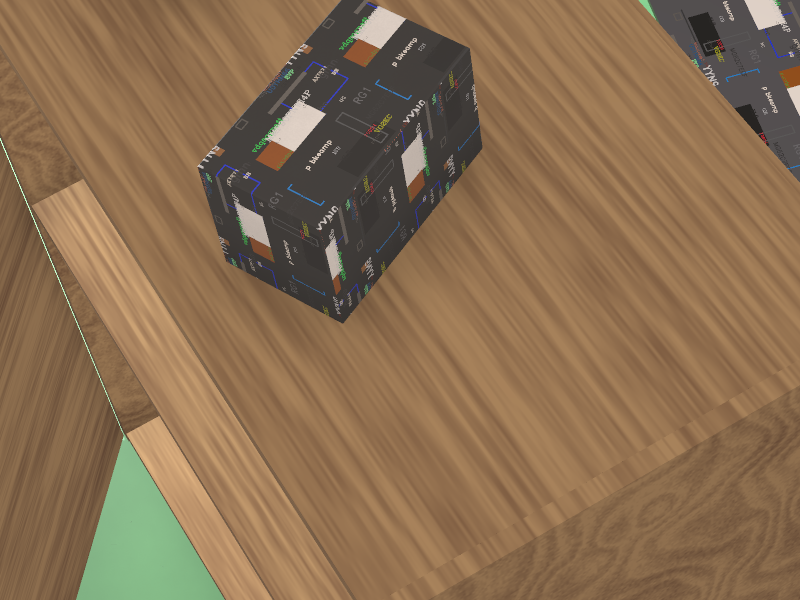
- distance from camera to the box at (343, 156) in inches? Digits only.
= 39.1
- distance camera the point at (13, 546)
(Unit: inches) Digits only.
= 59.3
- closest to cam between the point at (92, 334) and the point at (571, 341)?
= point at (571, 341)
